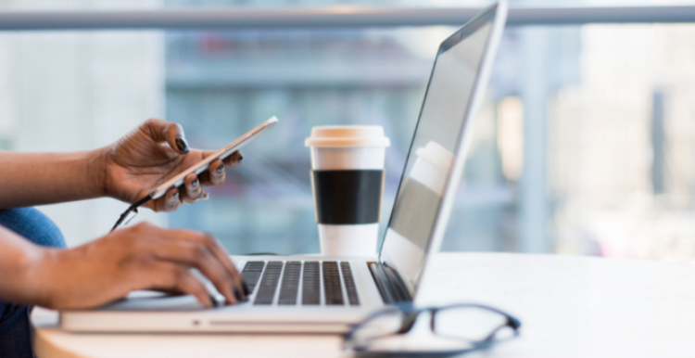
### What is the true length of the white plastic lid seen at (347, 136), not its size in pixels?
9 cm

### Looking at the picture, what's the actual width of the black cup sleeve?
8 cm

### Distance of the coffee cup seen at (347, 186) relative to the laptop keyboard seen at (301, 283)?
24 cm

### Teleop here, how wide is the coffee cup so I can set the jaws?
8 cm

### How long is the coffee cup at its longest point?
15 cm

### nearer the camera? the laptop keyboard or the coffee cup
the laptop keyboard

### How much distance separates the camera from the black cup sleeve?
78 cm

